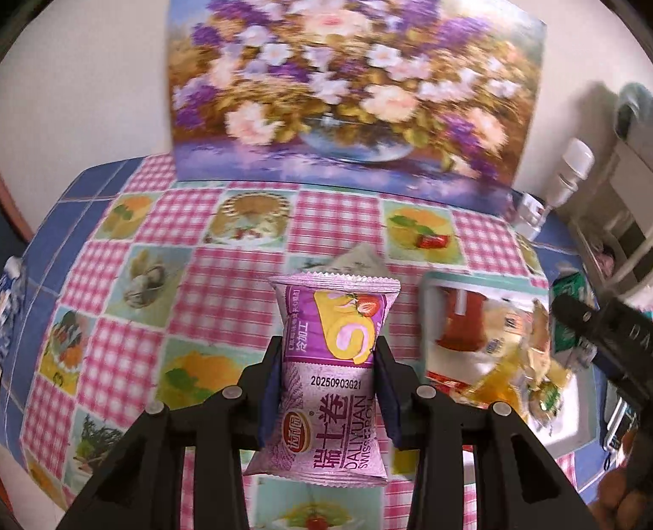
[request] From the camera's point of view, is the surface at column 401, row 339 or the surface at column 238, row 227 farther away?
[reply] Looks like the surface at column 238, row 227.
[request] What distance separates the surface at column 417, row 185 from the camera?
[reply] Around 15.3 inches.
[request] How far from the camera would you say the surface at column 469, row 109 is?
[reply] That's 11.7 inches.
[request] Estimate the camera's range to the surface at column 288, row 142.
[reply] 14.3 inches, roughly.
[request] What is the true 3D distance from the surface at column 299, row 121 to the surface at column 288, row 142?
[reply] About 1.5 inches.
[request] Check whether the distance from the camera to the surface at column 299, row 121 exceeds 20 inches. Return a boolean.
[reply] False
